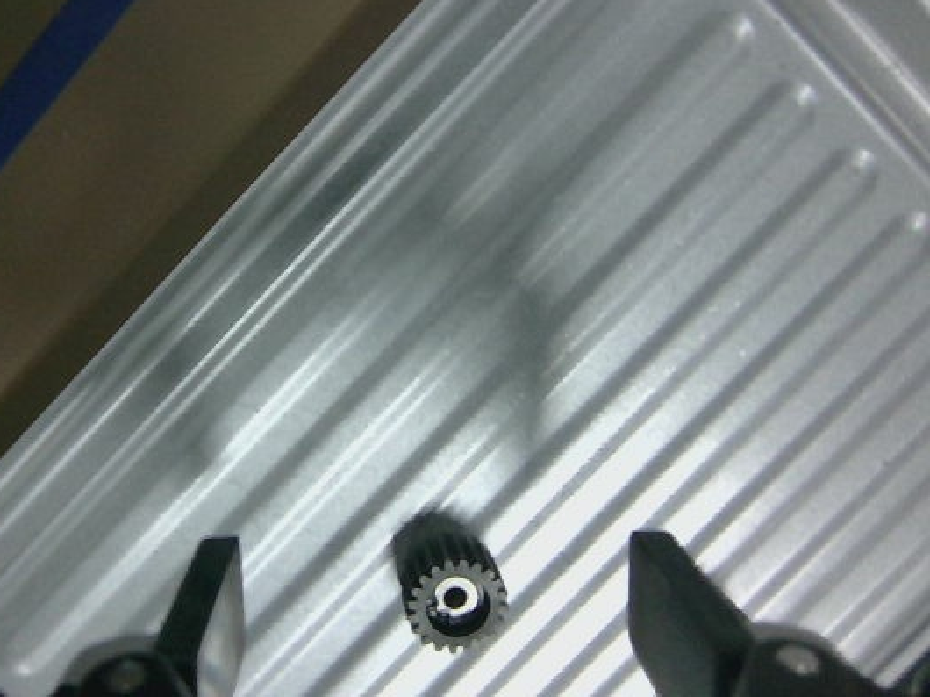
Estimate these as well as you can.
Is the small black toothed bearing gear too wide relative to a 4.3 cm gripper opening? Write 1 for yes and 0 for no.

0

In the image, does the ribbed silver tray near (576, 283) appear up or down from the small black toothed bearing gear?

up

